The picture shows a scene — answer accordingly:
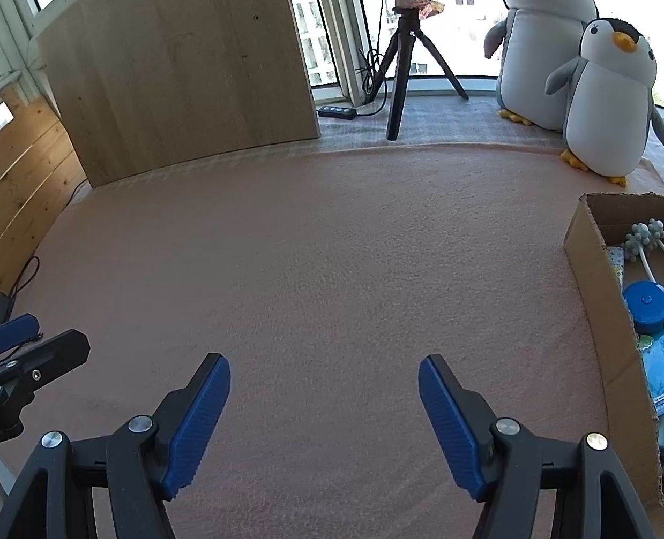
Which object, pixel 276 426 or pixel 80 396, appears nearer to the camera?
pixel 276 426

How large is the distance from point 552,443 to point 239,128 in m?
0.541

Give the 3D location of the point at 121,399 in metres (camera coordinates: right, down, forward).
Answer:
(-0.209, 0.130, 0.262)

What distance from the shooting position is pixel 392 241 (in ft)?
1.047

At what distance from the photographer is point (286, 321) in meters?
0.286

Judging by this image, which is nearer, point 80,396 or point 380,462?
point 380,462

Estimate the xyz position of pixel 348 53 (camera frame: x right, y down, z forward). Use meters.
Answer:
(0.028, -0.349, 0.451)

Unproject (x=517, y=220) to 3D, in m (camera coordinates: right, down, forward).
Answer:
(0.193, -0.051, 0.303)

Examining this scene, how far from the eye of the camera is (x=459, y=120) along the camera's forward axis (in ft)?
1.469

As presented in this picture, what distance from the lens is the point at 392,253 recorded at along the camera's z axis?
310 mm

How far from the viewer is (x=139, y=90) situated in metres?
0.444

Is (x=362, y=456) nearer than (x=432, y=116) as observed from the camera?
Yes

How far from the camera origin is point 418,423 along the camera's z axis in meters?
0.210

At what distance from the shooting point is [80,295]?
37.8cm

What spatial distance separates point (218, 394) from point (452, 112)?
20.71 inches

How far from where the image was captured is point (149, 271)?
0.369 metres

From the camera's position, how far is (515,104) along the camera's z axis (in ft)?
1.333

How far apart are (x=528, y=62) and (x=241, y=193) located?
0.453 m

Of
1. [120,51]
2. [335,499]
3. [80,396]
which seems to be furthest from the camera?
[120,51]

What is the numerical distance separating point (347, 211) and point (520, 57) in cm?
35.3

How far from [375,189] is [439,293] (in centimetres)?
15.6

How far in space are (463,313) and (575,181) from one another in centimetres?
25.5

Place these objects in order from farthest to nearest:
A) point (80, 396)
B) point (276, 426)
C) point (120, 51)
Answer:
point (120, 51) → point (80, 396) → point (276, 426)
